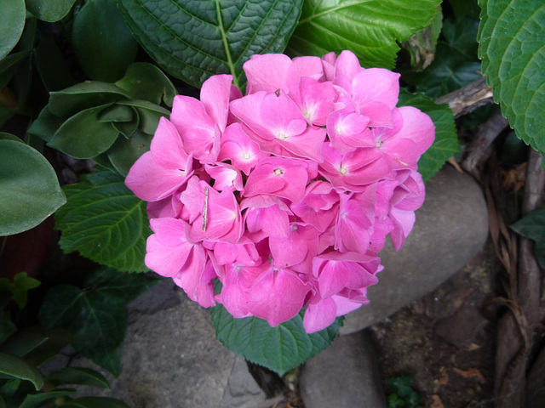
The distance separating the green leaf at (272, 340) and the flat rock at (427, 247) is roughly 17.2 centimeters.
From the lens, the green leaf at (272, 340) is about 37.0 centimeters away.
